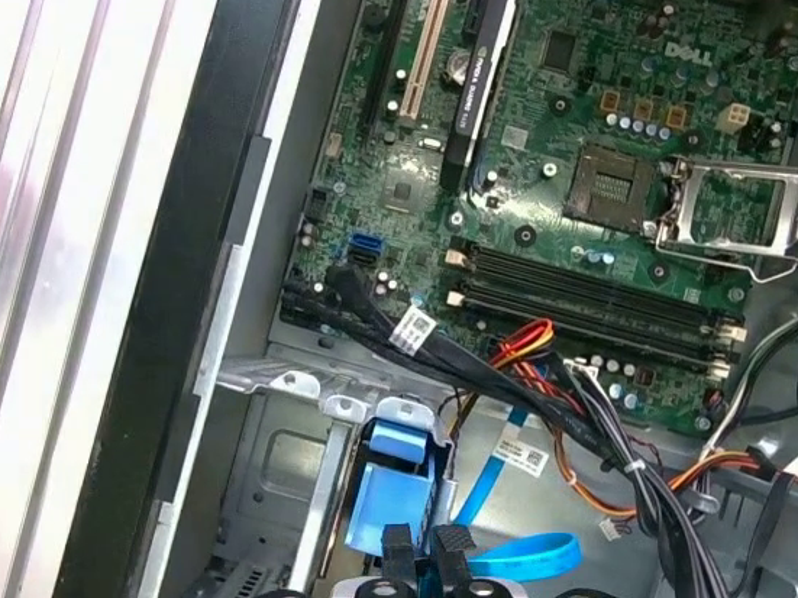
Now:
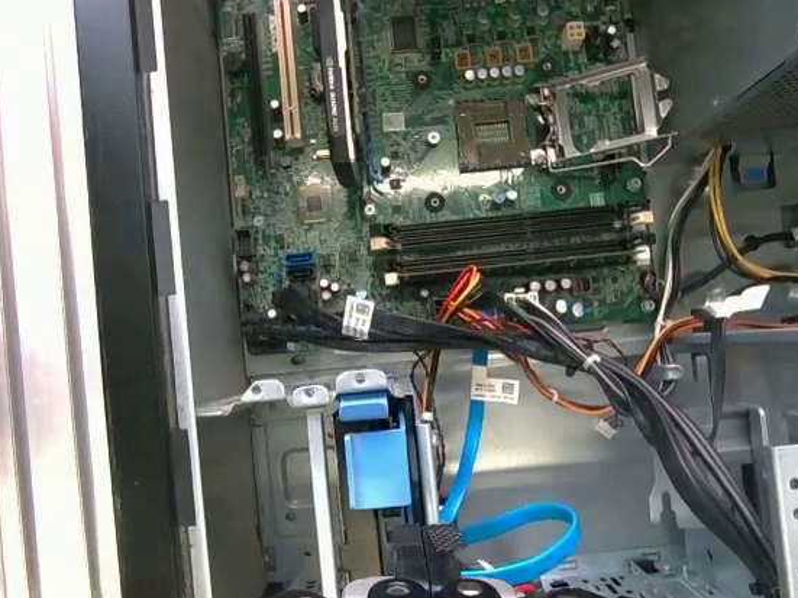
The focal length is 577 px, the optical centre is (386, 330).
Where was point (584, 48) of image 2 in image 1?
[739, 135]
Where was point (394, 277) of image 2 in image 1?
[458, 298]
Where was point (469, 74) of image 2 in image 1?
[612, 118]
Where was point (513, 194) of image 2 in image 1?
[609, 258]
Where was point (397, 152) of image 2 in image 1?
[506, 170]
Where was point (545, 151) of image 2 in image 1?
[658, 226]
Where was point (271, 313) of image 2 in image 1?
[317, 287]
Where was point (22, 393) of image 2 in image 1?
[36, 270]
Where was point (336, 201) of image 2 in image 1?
[425, 198]
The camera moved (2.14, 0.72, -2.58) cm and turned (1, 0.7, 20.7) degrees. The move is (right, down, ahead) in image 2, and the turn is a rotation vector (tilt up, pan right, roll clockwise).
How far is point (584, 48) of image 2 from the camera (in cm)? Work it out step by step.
Same point in image 1: (739, 135)
Lens distortion: small
Without the rotation = (739, 135) rotated by (-1, -0.7, -20.7) degrees = (639, 38)
Parallax in x = 639 - 584 = 55 px
Pixels from centre = 639 - 386 = 253 px
Depth = (focal length · move right - pixels from centre · move ahead) / parallax = (577 · 2.14 - 253 · (-2.58)) / 55 = (1234.78 - (-652.74)) / 55 = 1887.52 / 55 = 34.3 cm
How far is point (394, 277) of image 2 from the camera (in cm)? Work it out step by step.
Same point in image 1: (458, 298)
Lens distortion: small
Without the rotation = (458, 298) rotated by (-1, -0.7, -20.7) degrees = (437, 286)
Parallax in x = 437 - 394 = 43 px
Pixels from centre = 437 - 386 = 51 px
Depth = (focal length · move right - pixels from centre · move ahead) / parallax = (577 · 2.14 - 51 · (-2.58)) / 43 = (1234.78 - (-131.58)) / 43 = 1366.36 / 43 = 31.8 cm
